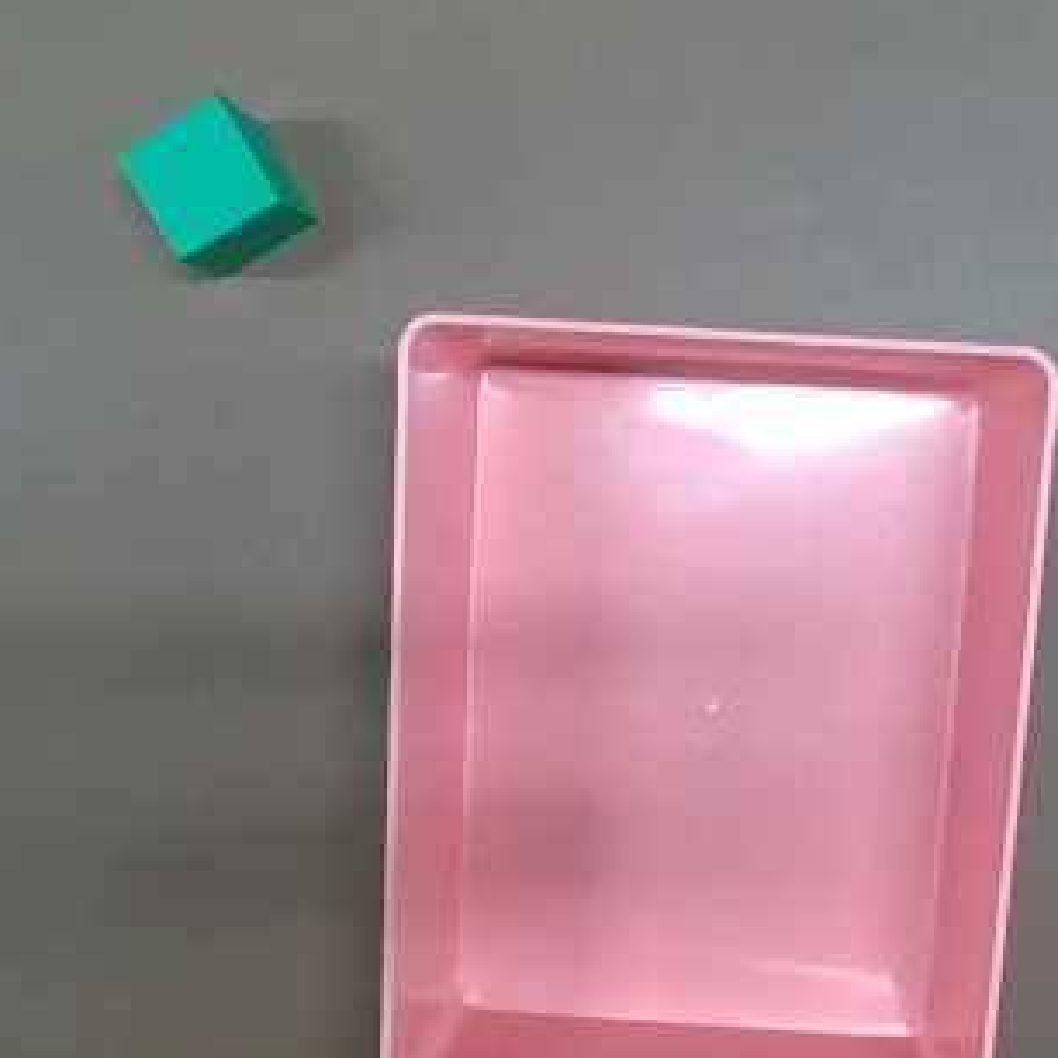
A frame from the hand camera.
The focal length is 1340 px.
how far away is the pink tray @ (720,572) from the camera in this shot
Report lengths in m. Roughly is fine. 0.60 m.
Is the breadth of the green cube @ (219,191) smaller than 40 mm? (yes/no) No.
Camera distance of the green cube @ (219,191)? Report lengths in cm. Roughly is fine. 54 cm.
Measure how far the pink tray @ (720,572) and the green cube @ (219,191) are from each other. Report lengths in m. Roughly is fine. 0.26 m.
